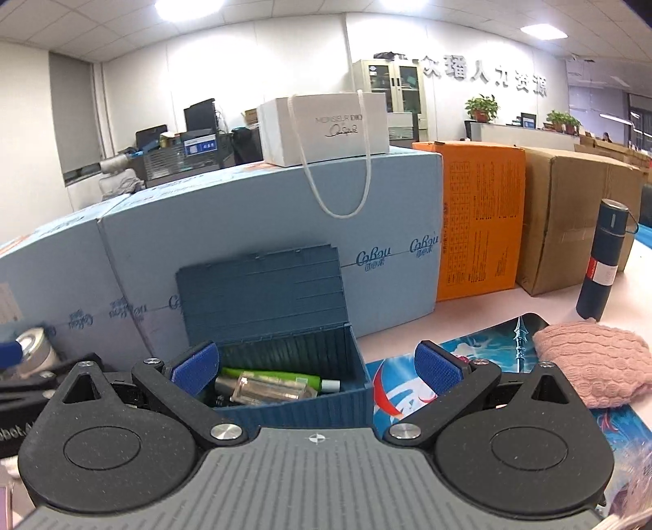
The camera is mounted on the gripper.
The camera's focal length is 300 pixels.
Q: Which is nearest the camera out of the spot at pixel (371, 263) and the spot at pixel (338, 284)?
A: The spot at pixel (338, 284)
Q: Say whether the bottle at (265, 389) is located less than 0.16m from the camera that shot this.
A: No
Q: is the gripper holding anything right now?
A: no, nothing
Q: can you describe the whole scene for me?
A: it's an office-like room with a table crowded with cardboard boxes, mostly light blue ones plus an orange one and a brown one. in front of them there's an open blue box with a few small items inside, along with other odds and ends on the table. behind that you can see computer monitors, a cabinet, potted plants and big chinese characters on a white wall.
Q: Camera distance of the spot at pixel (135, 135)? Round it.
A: 3.4m
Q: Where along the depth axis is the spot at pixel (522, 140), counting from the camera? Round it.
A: 2.6m
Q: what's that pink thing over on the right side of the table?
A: it's a soft, fuzzy-looking piece of fabric with a knitted texture, maybe a folded towel or cloth.
